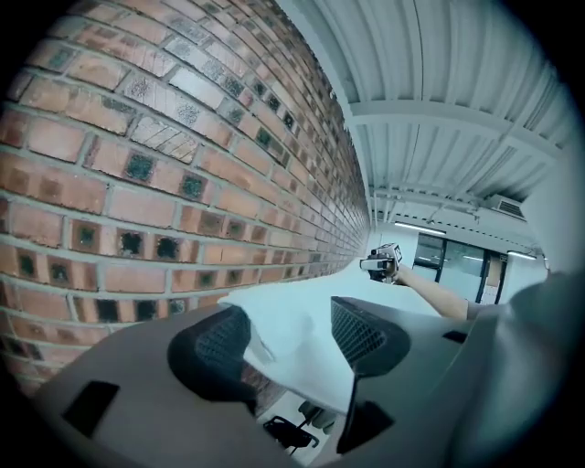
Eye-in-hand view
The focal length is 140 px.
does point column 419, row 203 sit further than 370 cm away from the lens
No
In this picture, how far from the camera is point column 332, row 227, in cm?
82.7
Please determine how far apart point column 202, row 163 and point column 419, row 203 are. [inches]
111.0
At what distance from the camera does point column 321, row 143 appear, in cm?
53.0
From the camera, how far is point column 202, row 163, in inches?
8.4
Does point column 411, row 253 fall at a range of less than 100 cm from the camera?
No
